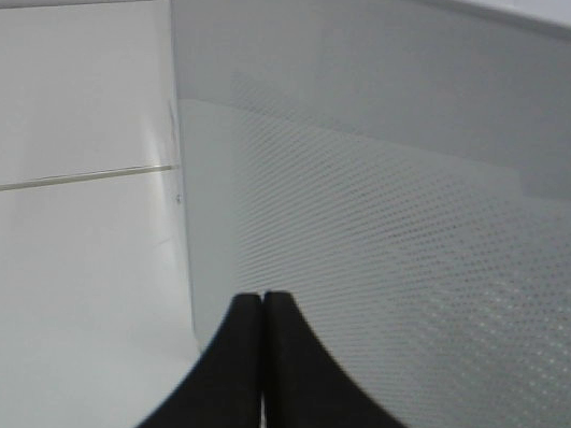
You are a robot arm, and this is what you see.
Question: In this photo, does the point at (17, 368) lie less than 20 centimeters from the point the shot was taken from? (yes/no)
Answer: No.

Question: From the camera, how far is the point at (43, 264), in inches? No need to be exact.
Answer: 17 inches, roughly.

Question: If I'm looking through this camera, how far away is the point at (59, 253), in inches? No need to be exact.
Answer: Close to 17 inches.

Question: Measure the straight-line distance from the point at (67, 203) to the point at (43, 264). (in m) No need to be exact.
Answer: Roughly 0.09 meters.

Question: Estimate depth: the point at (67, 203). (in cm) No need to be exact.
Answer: I'd say 50 centimeters.

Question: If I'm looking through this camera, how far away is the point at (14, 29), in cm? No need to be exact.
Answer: 88 centimeters, roughly.

